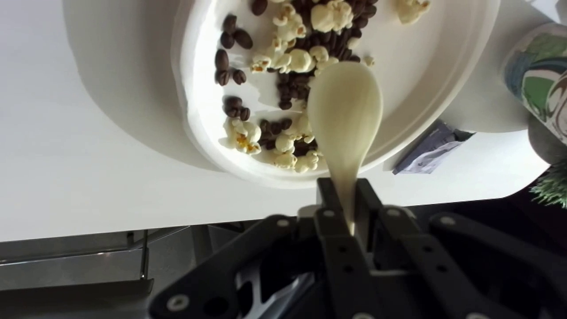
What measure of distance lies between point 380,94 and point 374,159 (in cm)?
13.5

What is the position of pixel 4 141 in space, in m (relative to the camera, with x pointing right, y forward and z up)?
(-0.167, 0.194, 0.012)

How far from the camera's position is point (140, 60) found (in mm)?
185

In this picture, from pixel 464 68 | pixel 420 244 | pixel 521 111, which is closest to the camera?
pixel 420 244

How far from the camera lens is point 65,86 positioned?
0.598 ft

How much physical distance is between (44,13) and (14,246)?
1.661 m

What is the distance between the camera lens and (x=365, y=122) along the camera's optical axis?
0.508 ft

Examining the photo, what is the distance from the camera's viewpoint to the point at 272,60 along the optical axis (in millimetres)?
192

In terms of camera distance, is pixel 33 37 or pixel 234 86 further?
pixel 234 86

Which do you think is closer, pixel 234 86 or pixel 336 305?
pixel 336 305

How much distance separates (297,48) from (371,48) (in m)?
0.058

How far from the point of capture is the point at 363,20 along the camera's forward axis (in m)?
0.199

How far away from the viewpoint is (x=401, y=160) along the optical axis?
13.06 inches

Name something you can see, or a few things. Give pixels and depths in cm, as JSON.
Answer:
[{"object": "plate", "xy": [414, 88], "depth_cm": 26.0}, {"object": "white spoon", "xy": [345, 103], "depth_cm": 15.3}]

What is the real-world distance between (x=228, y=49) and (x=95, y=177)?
13.5 centimetres

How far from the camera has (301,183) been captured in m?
0.276

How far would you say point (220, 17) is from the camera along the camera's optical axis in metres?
0.172

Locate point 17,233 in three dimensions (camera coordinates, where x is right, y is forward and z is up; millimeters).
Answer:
(-203, 248, -55)
